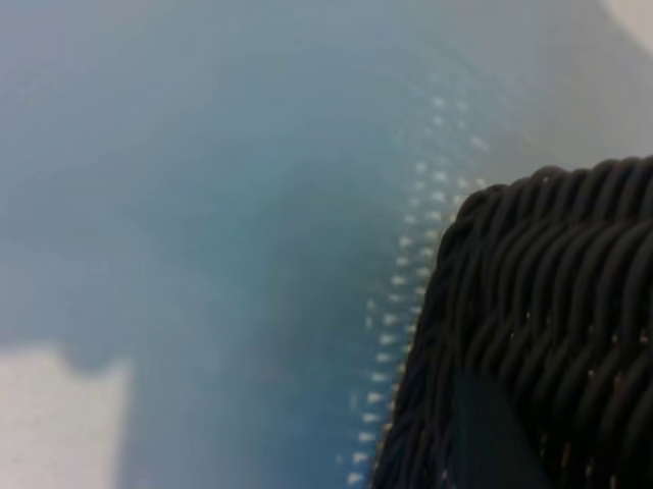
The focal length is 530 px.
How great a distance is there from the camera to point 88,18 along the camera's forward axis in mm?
120

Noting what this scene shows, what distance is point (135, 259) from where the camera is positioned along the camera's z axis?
130 millimetres
